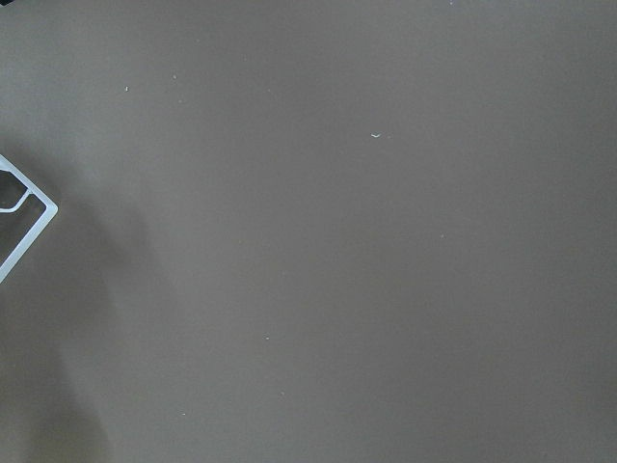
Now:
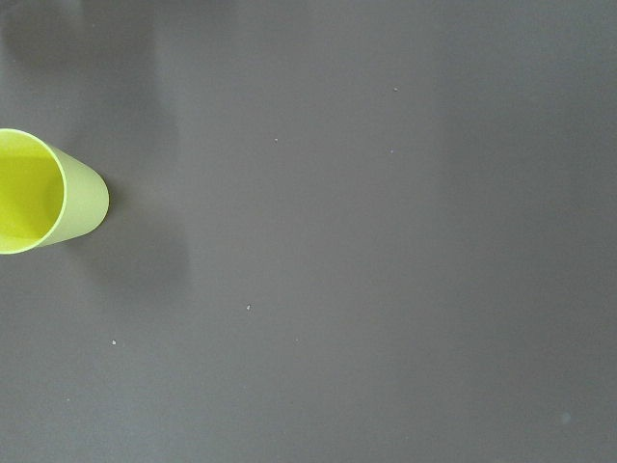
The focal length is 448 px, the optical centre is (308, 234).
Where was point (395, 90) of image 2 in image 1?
[266, 339]
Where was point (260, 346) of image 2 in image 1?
out of view
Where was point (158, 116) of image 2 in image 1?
[85, 425]
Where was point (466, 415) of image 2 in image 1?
out of view
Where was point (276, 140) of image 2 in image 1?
[183, 415]
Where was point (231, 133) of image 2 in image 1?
[146, 421]
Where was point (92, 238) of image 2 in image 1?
out of view
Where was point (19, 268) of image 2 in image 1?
out of view
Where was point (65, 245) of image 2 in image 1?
out of view
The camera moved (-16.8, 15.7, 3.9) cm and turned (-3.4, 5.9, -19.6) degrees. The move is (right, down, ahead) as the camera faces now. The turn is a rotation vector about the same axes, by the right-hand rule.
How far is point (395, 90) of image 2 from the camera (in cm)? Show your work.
In image 1: (266, 339)
Lens distortion: small
Without the rotation = (266, 339) rotated by (3.4, -5.9, 19.6) degrees = (192, 285)
Parallax in x = 192 − 395 = -203 px
Pixels from centre = 192 − 308 = -116 px
Depth = (focal length × move right − pixels from centre × move ahead) / parallax = (448 × (-16.8) − (-116) × 3.9) / (-203) = (-7526.4 − (-452.4)) / (-203) = -7074 / (-203) = 34.8 cm
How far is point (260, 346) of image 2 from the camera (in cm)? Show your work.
In image 1: out of view, so can't triangulate
Estimated depth ≈ 35.0 cm
